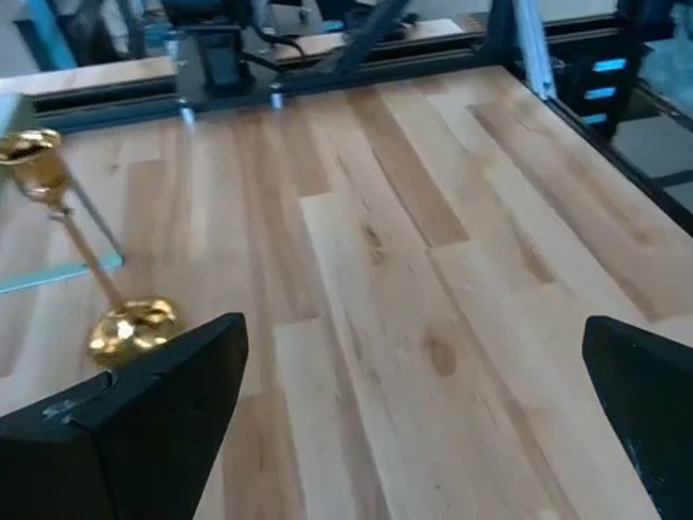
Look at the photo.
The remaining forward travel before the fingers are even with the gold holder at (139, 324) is 20 centimeters.
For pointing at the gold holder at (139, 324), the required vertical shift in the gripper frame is down.
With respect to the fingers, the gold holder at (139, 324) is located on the left.
